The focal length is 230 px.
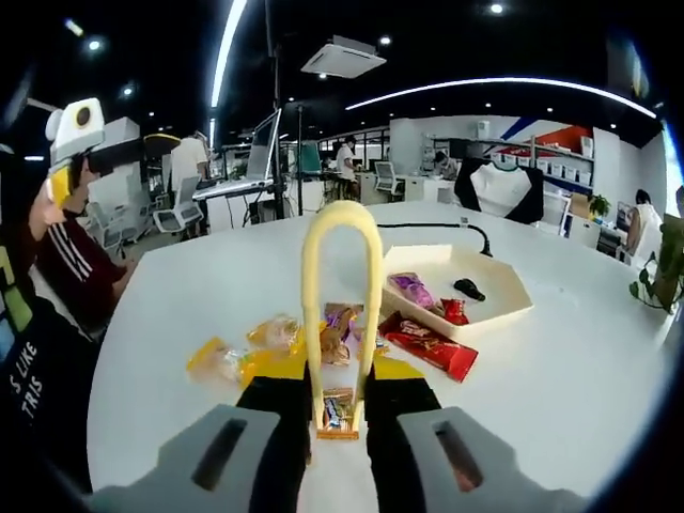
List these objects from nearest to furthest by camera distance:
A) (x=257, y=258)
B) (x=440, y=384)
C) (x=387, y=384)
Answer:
(x=387, y=384)
(x=440, y=384)
(x=257, y=258)

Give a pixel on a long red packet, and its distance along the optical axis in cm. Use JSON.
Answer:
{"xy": [433, 348], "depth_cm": 16.7}

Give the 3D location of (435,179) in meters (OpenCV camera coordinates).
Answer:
(1.618, -1.267, 3.369)

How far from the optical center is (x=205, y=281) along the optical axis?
30.6cm

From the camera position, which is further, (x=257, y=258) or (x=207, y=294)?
(x=257, y=258)

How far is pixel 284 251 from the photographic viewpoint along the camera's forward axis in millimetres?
419

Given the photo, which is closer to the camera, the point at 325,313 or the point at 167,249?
the point at 325,313

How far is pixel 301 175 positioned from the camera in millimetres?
1821

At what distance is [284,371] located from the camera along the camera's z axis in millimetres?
84

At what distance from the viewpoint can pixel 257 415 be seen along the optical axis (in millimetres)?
52

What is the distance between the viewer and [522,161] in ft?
10.154

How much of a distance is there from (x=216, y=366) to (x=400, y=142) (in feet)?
19.642

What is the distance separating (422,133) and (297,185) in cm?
464.1

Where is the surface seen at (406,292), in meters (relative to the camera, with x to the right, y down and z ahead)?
(0.078, 0.043, 0.247)

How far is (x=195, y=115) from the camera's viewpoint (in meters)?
3.707

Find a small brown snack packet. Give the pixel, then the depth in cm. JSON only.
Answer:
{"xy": [338, 410], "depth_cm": 11.2}

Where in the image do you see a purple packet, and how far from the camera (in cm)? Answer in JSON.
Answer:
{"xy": [410, 290], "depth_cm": 24.3}

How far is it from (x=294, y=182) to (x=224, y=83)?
3023mm

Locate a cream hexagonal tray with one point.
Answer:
(494, 315)

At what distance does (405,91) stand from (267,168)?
411.0 cm

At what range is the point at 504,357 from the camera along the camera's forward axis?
5.98 inches
